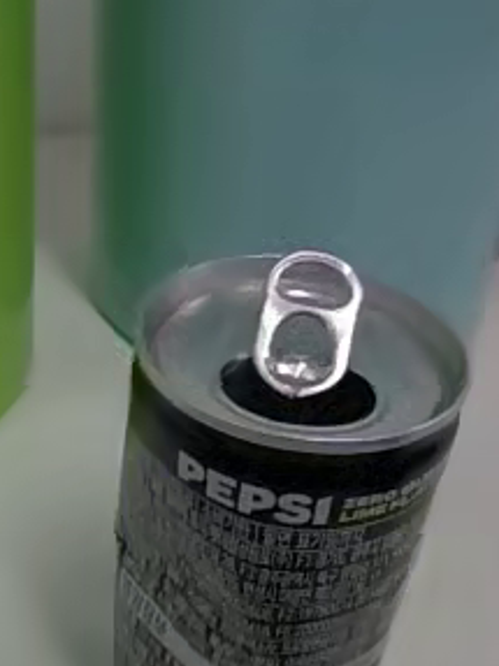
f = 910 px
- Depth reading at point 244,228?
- Looks like 278 millimeters.
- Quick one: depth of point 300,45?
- Around 246 millimeters.
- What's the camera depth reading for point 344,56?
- 247 millimeters or so.
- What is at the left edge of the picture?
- A blurry bright green object
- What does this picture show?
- An opened black Pepsi can with its pull tab sticking up stands on a pale surface, with a large blurry teal object behind it and a bright green one at the left.
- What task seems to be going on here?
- Possibly approaching a drink can to grasp it
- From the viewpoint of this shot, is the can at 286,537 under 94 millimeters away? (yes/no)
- No.
